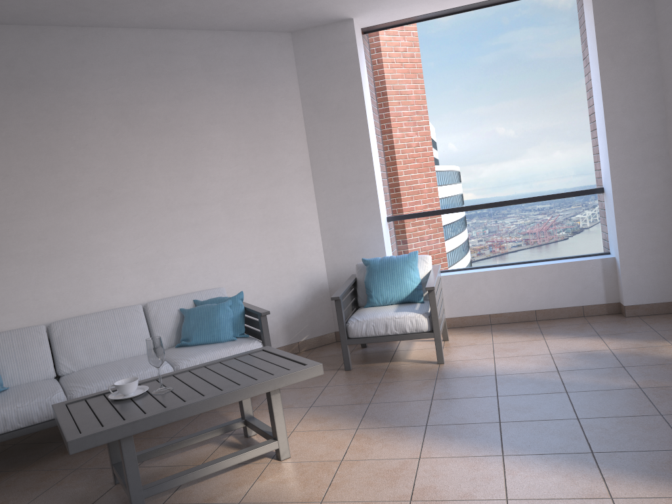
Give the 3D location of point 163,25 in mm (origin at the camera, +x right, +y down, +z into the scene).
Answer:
(-1381, -1805, 4646)

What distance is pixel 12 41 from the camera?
164 inches

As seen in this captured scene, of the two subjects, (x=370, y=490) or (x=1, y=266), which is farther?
(x=1, y=266)

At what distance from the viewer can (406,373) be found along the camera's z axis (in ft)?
14.0

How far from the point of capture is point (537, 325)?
5.09m

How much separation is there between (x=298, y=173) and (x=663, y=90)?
10.1 ft

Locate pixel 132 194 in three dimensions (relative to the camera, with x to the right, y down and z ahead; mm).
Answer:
(-1603, -453, 4594)

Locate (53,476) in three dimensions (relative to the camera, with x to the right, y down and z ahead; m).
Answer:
(-1.61, 1.28, 3.32)

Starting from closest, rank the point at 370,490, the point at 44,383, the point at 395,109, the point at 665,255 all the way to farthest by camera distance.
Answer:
the point at 370,490
the point at 44,383
the point at 665,255
the point at 395,109

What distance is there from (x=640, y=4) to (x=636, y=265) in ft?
6.87

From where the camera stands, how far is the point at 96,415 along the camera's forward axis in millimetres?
2802

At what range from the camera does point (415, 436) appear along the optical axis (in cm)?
315

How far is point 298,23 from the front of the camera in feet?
16.7

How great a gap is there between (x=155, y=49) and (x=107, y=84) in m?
0.49

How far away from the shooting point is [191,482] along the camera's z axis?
117 inches

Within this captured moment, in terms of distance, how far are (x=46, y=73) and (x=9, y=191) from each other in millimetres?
908

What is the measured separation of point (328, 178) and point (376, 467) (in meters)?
3.08

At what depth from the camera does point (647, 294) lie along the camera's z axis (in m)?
4.86

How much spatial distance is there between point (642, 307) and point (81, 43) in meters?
4.96

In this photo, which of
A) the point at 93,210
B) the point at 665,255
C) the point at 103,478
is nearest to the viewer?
the point at 103,478

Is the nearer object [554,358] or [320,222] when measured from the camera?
[554,358]

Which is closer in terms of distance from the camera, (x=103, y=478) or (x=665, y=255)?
(x=103, y=478)

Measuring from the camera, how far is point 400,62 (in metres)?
7.92
